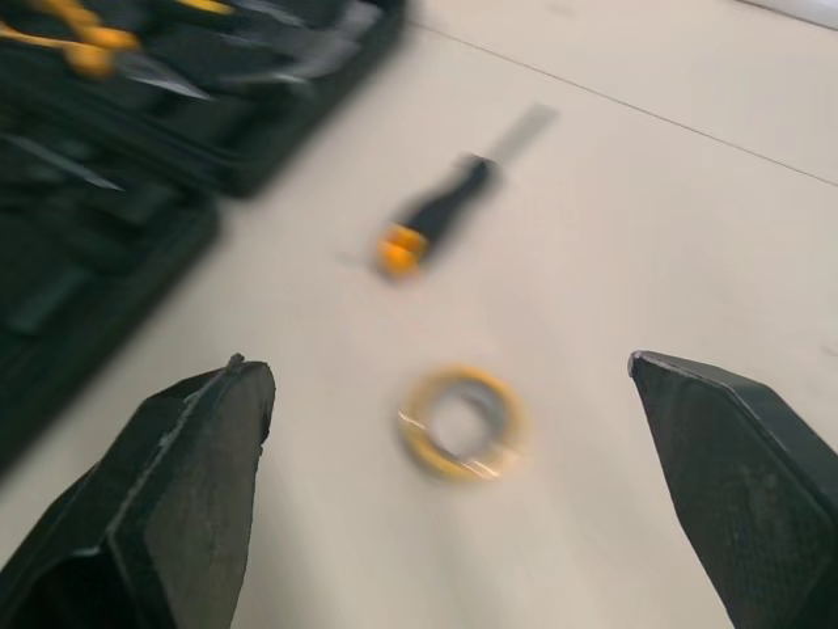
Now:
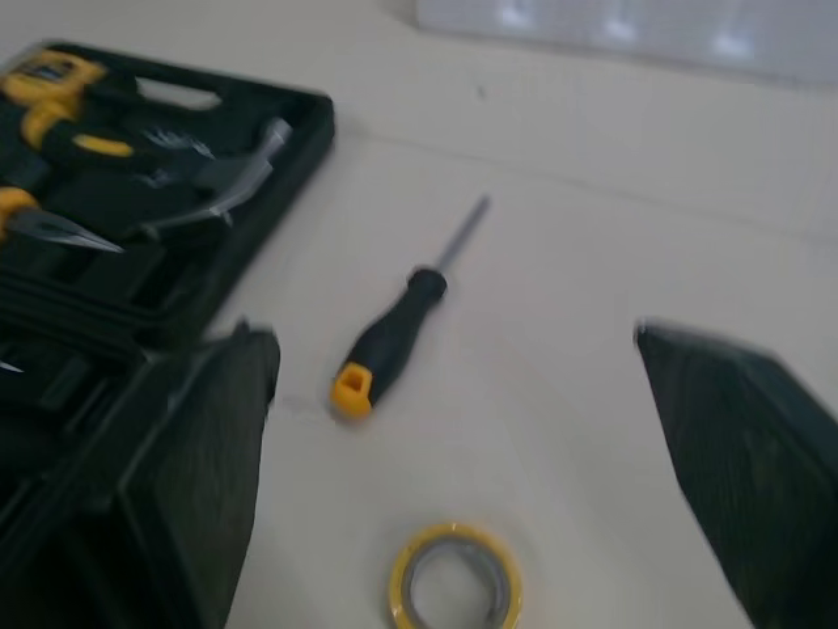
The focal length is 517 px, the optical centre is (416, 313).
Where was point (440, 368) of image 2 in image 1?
[478, 247]
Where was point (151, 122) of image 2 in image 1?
out of view
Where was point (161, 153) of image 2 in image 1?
[251, 16]
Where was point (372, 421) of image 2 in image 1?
[410, 280]
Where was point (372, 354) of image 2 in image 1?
[420, 219]
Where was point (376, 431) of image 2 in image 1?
[412, 289]
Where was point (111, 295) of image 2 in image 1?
[197, 135]
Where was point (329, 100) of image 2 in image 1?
out of view
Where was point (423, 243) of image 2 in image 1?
[481, 137]
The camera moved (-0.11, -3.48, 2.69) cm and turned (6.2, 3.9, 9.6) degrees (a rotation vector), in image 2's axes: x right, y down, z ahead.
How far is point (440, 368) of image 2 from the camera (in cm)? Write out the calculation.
Same point in image 1: (478, 247)
Lens distortion: small
Corrected for the turn = (478, 247) rotated by (-6.2, -3.9, -9.6) degrees = (435, 297)
Disparity in y = 297 - 368 = -71 px
Pixels from centre = 297 - 313 = -16 px
Depth = (focal length * move down - pixels from centre * move ahead) / disparity = (517 * (-3.48) - (-16) * 2.69) / (-71) = (-1799.16 - (-43.04)) / (-71) = -1756.12 / (-71) = 24.7 cm
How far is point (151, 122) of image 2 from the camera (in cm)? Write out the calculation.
Same point in image 1: out of view, so can't triangulate
Depth ~ 32.0 cm
